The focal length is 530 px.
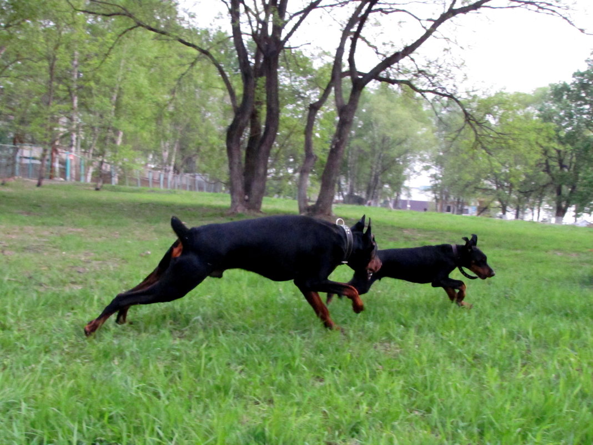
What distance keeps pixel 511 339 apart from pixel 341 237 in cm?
171

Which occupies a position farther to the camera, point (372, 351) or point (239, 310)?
point (239, 310)

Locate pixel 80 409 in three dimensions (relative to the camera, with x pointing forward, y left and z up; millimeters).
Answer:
(2879, 1170, -1010)

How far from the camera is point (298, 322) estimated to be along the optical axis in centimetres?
501

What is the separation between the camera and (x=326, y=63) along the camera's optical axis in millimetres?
19578

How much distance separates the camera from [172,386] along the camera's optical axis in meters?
3.29

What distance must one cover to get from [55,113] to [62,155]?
1564 cm

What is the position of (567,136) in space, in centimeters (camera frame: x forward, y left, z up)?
(3269, -1667, 525)

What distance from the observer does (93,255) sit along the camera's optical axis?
867cm

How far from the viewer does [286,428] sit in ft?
9.05

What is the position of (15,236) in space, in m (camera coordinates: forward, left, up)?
(10.09, 5.33, -0.27)

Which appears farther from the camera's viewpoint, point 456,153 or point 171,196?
point 456,153

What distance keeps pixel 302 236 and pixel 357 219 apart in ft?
52.7

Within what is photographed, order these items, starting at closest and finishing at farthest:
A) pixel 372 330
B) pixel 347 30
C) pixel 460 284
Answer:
pixel 372 330
pixel 460 284
pixel 347 30

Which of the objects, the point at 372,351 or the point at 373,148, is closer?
the point at 372,351

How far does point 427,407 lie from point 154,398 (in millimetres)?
1623

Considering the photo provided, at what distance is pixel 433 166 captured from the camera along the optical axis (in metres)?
53.9

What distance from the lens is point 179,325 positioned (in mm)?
4836

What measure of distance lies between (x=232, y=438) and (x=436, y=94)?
15.7 meters

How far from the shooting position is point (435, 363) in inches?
153

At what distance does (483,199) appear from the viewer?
5819cm

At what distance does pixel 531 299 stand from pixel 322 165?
20221mm

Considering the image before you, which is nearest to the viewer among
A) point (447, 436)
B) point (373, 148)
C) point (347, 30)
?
point (447, 436)
